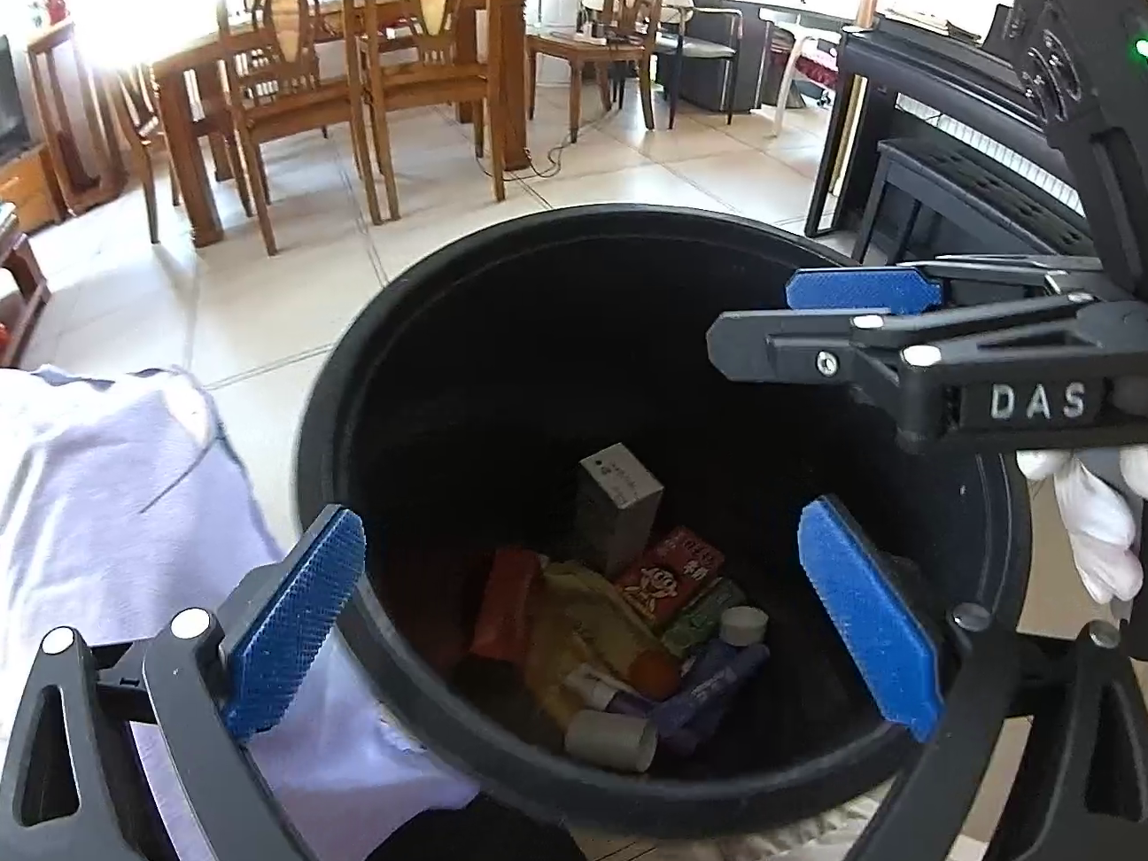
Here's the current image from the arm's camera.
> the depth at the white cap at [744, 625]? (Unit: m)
Close to 0.371 m.
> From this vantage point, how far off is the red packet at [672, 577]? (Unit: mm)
I'd say 405 mm.
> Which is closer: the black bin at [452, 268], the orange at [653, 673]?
The black bin is closer to the camera.
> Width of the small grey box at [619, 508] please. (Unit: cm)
Something like 6.0 cm.
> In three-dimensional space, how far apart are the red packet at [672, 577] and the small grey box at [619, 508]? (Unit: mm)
~102 mm
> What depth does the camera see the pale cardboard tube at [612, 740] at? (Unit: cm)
Roughly 30.8 cm from the viewpoint.
